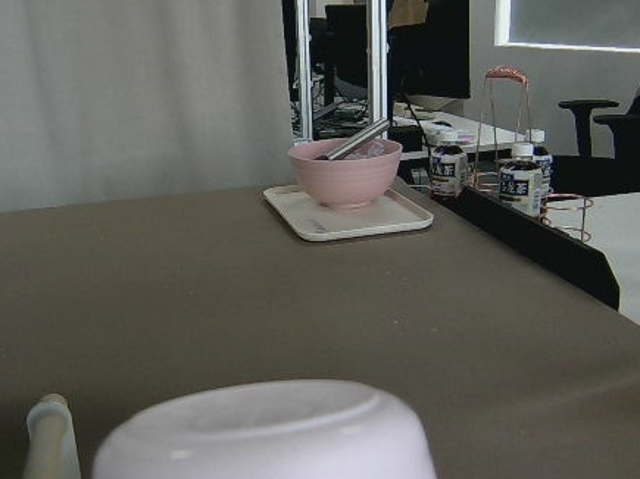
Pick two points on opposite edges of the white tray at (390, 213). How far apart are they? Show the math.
Actual size: about 25.4 cm
Edge pixels: (279, 212), (432, 218)
Size in the image = sqrt((432 - 279)^2 + (218 - 212)^2) = 153 px
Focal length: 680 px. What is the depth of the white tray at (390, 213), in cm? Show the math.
Distance from the camera = focal length * actual size / size in the image = 680 * 25.4 / 153 = 112.9 cm
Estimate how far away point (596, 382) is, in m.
0.610
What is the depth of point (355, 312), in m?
0.789
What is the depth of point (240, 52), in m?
1.919
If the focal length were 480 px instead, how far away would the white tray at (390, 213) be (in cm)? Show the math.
Distance from the camera = focal length * actual size / size in the image = 480 * 25.4 / 153 = 79.7 cm
